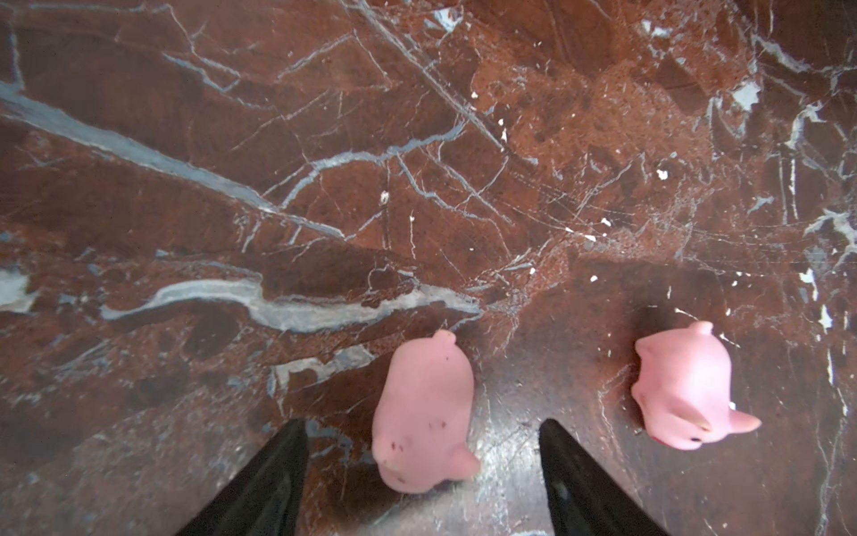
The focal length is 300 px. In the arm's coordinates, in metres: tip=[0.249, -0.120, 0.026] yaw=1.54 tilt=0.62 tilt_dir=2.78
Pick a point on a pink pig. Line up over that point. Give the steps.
Pink pig: at (680, 391)
Spot straight below the gripper: (424, 440)
Gap right in the picture ≈ 0.099 m
Gap up in the picture ≈ 0.008 m
Picture right, in the arm's axes = (cos(yaw), sin(yaw)) = (cos(1.54), sin(1.54)) = (0.031, 1.000)
Picture up, in the arm's axes = (-sin(yaw), cos(yaw)) = (-1.000, 0.031)
Move = gap right × picture right + gap up × picture up = 0.099 × (0.031, 1.000) + 0.008 × (-1.000, 0.031) = (-0.005, 0.099) m
Target = tip + move = (0.249, -0.120) + (-0.005, 0.099) = (0.244, -0.021) m
Length of the move = √((-0.005)² + 0.099²) = 0.099 m
Lined up before moving (within 0.02 m)? 0.099 ≥ 0.02, so no
